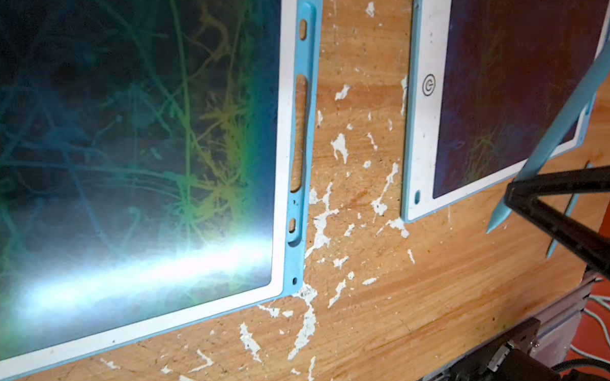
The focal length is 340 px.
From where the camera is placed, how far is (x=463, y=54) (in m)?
0.262

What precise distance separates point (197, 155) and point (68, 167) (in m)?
0.055

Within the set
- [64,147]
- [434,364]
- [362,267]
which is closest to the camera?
[64,147]

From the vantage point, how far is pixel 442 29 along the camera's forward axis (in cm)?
24.2

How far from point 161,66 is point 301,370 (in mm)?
214

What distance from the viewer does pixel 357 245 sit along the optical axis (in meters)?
0.252

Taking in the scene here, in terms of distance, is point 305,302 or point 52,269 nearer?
point 52,269

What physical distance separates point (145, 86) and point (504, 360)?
1.646 feet

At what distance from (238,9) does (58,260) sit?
13.1 centimetres

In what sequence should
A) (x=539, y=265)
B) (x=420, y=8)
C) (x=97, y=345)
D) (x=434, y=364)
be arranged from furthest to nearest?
(x=539, y=265) > (x=434, y=364) > (x=420, y=8) > (x=97, y=345)

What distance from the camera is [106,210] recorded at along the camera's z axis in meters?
0.144

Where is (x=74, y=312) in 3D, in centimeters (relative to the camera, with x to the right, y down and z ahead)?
(-10.7, 5.3, 14.4)

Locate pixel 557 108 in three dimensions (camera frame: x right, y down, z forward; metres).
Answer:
(0.245, -0.072, 0.369)

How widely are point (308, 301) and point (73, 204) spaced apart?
0.158m

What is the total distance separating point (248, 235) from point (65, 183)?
92 mm

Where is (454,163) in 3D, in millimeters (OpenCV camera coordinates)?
(117, -19, 289)

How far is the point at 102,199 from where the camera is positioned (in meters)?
0.142

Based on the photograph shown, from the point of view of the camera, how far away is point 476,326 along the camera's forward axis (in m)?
0.406

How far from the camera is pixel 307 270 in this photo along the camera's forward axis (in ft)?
0.753

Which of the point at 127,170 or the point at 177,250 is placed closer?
the point at 127,170

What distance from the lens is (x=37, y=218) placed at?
0.129m

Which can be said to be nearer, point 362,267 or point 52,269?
point 52,269

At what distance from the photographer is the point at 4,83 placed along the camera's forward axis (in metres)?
0.116
